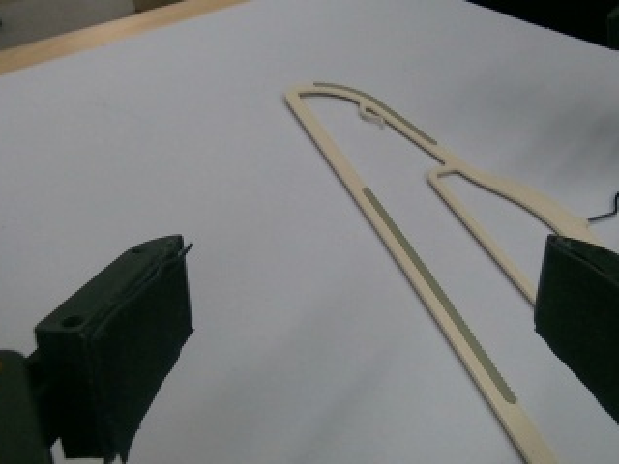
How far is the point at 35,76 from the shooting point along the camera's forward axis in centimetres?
36.1

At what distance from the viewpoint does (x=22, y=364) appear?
0.209 feet

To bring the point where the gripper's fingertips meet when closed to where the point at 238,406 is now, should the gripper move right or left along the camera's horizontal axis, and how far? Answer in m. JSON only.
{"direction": "left", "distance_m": 0.043}

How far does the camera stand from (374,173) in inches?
11.40

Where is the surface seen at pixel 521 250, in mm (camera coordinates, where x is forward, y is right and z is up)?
(246, 126, -11)

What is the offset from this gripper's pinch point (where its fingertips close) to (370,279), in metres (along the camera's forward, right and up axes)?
(0.116, 0.021, -0.018)

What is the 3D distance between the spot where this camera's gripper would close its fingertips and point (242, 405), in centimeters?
10.5

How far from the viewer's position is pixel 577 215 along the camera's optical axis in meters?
0.267

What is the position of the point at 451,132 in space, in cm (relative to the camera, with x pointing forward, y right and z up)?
(32.6, 11.1, 7.8)

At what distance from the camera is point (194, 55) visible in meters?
0.396

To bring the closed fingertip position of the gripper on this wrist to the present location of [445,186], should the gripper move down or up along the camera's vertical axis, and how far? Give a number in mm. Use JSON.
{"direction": "up", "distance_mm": 38}

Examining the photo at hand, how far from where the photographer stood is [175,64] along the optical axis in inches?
15.01

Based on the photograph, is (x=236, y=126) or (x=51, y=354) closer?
(x=51, y=354)

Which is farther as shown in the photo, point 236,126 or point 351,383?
point 236,126

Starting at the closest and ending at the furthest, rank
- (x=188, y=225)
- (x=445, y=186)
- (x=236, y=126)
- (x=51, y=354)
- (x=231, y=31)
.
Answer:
1. (x=51, y=354)
2. (x=188, y=225)
3. (x=445, y=186)
4. (x=236, y=126)
5. (x=231, y=31)

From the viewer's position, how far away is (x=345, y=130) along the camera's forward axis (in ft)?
1.056

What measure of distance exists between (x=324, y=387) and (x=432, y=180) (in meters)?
0.161

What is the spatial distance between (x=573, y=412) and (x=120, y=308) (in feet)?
0.654

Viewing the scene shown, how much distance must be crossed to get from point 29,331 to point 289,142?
0.645 feet

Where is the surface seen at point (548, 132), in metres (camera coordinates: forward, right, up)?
(0.330, 0.191, 0.080)

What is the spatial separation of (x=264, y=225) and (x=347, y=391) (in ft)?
0.359

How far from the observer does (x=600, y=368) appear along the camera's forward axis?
7.5cm

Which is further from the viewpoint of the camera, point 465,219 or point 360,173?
point 360,173

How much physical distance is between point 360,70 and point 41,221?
285 mm

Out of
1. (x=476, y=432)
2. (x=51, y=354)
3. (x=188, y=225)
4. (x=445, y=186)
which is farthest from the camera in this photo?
(x=445, y=186)

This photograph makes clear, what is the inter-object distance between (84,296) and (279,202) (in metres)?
0.199

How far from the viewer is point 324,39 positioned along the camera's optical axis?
0.426 metres
